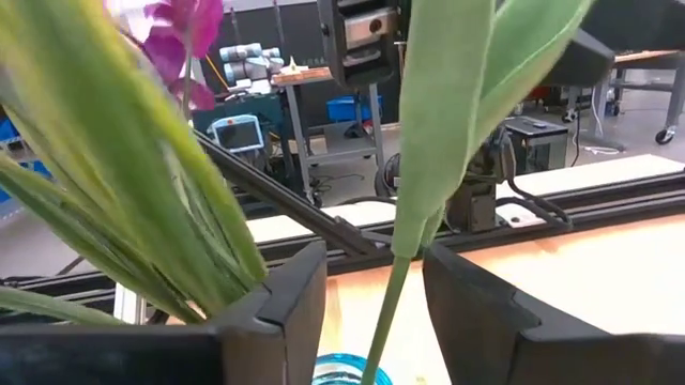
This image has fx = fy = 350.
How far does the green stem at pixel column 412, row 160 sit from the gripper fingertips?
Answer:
About 3.8 cm.
